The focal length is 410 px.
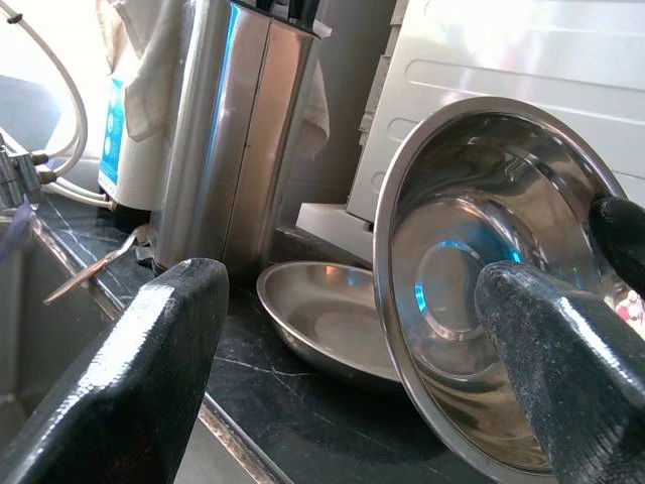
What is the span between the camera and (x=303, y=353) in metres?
0.26

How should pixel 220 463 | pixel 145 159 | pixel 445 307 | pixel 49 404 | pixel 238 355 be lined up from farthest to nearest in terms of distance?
pixel 145 159 > pixel 238 355 > pixel 220 463 > pixel 445 307 > pixel 49 404

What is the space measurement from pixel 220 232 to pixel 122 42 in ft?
0.73

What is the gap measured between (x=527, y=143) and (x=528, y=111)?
0.02 metres

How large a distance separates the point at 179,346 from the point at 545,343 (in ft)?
0.22

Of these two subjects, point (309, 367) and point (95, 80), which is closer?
point (309, 367)

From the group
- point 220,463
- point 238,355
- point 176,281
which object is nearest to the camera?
point 176,281

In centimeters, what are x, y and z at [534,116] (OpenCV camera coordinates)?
(9.3, -5.6, 17.6)

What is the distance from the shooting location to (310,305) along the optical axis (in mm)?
374

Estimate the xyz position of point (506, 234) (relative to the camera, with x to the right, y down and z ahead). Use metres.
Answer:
(0.090, -0.003, 0.197)

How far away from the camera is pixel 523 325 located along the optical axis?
0.08 metres

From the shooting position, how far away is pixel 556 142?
0.605ft

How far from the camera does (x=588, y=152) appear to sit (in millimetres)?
185

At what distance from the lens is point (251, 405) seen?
23.9cm

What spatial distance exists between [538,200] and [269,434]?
190 mm

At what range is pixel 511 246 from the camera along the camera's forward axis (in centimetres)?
19.7

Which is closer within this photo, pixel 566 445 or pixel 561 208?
pixel 566 445

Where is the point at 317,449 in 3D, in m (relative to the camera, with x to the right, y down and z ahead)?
(-0.004, 0.116, 0.222)

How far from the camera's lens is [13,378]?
453mm

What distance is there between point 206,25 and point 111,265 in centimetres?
21.8

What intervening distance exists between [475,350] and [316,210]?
521 millimetres

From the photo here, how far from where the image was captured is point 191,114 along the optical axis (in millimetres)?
325

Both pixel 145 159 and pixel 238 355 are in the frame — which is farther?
pixel 145 159
